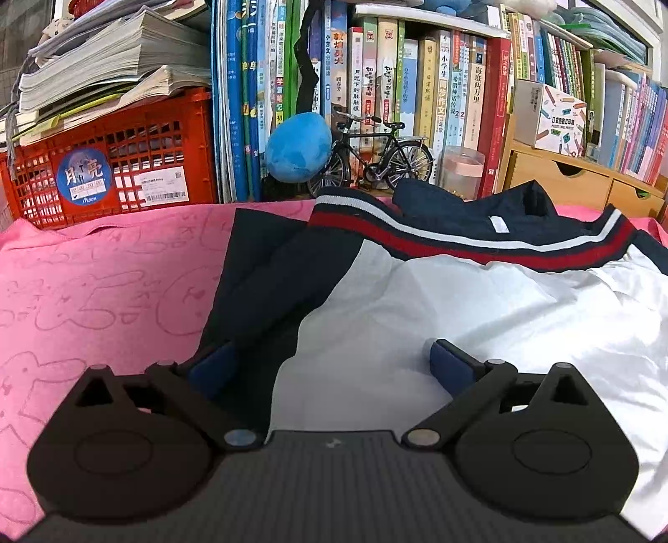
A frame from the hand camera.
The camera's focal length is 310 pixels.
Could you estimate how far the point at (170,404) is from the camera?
2.7 in
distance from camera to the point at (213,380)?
4.1 in
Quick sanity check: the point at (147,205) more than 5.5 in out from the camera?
yes
